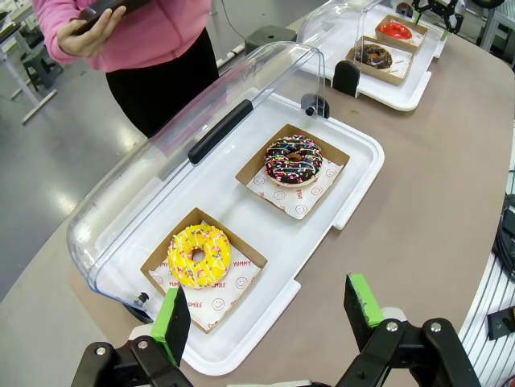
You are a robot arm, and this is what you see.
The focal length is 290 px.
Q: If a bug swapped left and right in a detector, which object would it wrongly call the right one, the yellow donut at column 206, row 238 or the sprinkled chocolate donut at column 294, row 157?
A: the yellow donut
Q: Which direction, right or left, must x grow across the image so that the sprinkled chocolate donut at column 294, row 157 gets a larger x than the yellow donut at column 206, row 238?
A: right
